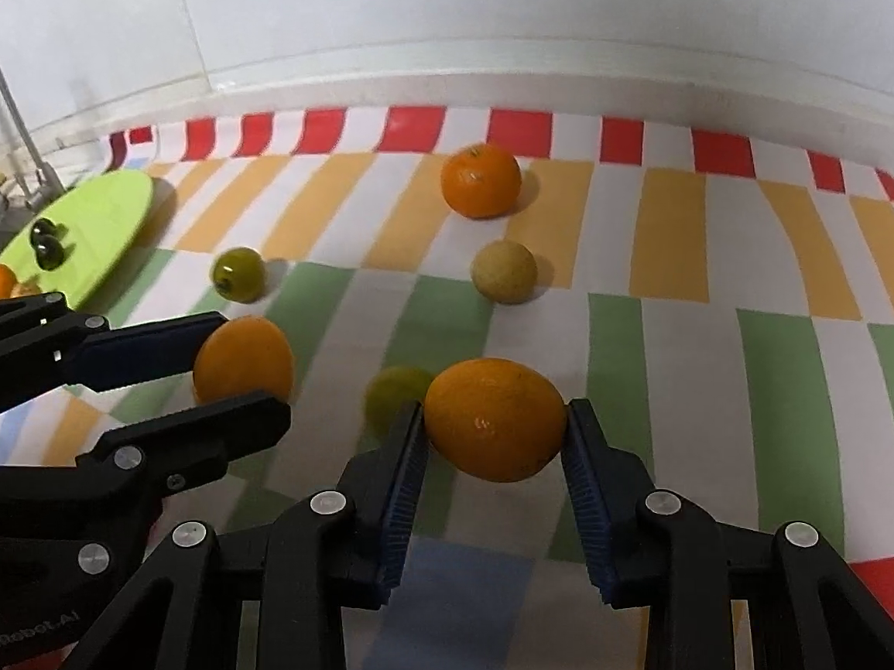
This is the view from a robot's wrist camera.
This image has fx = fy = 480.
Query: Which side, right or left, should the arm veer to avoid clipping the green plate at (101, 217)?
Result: Right.
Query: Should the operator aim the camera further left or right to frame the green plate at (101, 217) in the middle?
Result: Left.
